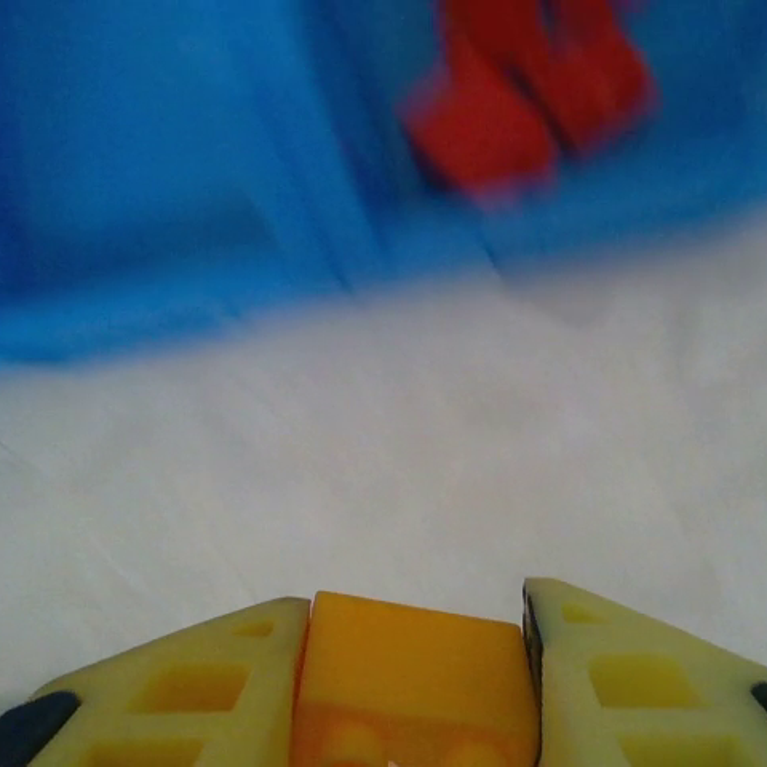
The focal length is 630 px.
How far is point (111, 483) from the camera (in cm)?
24.6
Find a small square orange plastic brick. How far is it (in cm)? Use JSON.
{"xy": [405, 686], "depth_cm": 6.6}
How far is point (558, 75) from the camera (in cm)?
20.4
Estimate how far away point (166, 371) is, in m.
0.244
